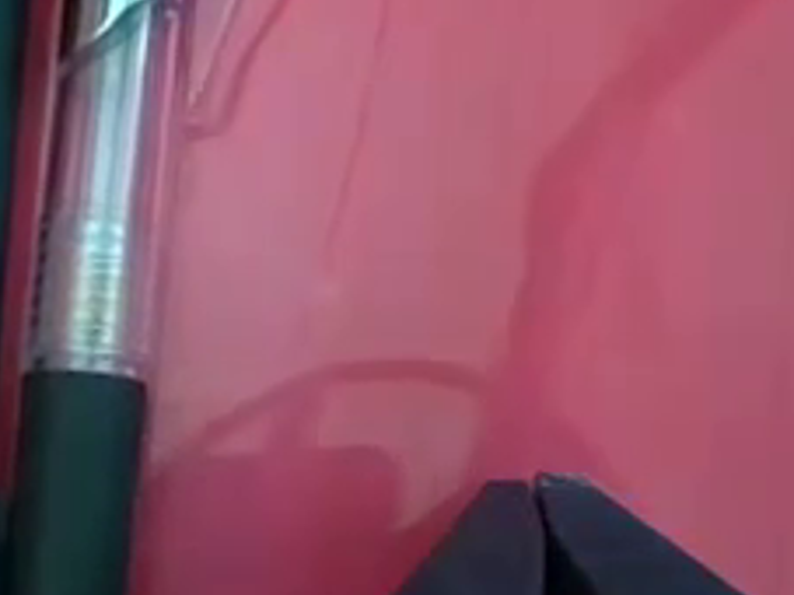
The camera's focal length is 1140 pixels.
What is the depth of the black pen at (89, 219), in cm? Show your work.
Real span: about 1.0 cm
Edge pixels: (43, 216), (158, 225)
Apparent span = sqrt((158 - 43)^2 + (225 - 216)^2) = 115 px
Depth = focal length * real span / apparent span = 1140 * 1.0 / 115 = 9.9 cm
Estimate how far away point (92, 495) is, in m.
0.097
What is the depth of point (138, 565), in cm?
10.8
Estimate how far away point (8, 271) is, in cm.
10.5
